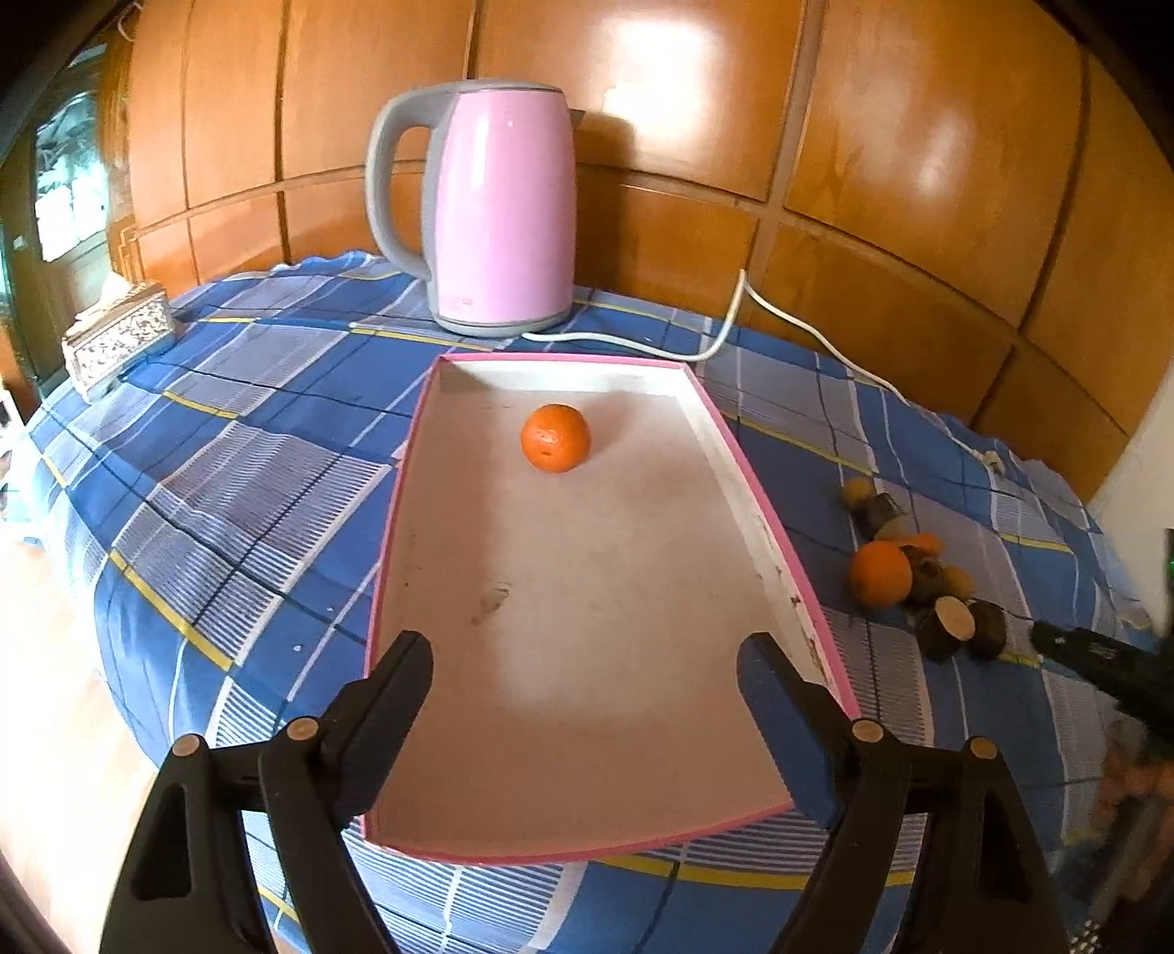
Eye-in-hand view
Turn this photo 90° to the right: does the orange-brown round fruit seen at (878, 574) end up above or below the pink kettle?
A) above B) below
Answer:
B
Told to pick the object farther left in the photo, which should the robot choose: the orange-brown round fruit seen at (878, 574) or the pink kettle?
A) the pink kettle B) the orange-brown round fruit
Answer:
A
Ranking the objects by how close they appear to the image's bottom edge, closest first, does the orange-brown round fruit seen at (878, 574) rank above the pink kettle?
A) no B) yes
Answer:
B
